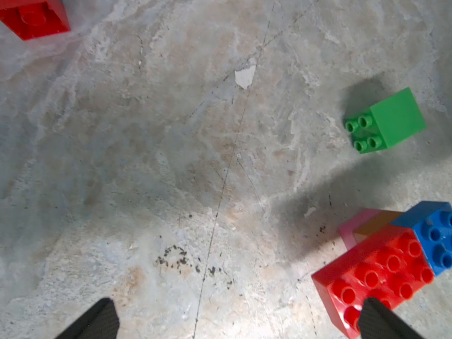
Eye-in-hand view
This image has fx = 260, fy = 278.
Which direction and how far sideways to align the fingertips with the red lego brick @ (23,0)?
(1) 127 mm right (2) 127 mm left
2
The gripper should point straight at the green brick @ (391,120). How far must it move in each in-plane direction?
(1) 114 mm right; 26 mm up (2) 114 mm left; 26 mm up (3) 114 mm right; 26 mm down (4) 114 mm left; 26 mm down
1
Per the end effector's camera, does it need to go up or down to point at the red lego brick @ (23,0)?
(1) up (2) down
1
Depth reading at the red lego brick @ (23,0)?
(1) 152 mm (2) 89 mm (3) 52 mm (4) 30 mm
1
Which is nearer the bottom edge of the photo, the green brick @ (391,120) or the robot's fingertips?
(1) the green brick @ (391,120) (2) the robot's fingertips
2
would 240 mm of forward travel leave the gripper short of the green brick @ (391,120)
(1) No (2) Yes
1
